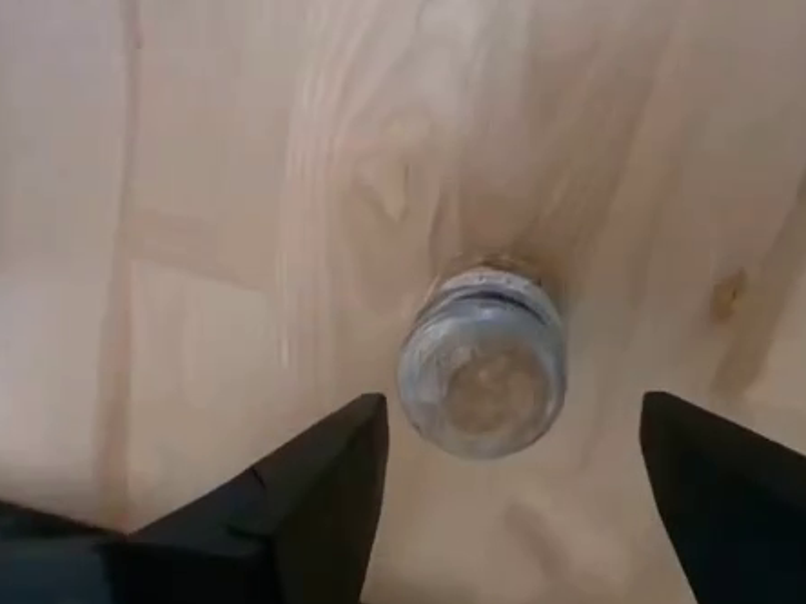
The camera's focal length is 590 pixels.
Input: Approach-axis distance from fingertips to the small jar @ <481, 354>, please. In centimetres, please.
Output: 1.8 cm
